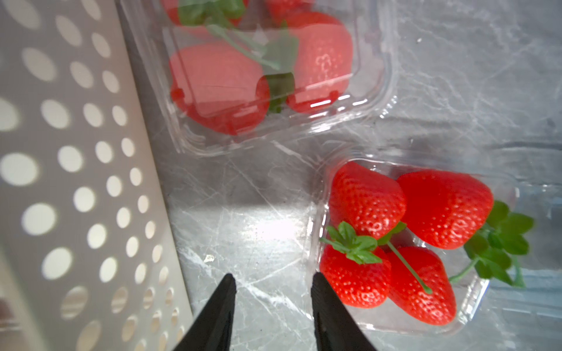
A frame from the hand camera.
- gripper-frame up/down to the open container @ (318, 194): up: 0.7 inches
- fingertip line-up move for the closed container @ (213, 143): left: 1.5 inches, then up: 1.9 inches
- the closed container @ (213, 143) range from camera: 4.8 inches
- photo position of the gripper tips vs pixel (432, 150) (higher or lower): lower
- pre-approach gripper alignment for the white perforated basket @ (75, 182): left: 3.0 inches, then up: 2.0 inches
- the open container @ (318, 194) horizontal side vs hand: right
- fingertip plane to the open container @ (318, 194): 1.8 inches
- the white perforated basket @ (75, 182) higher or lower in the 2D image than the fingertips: higher
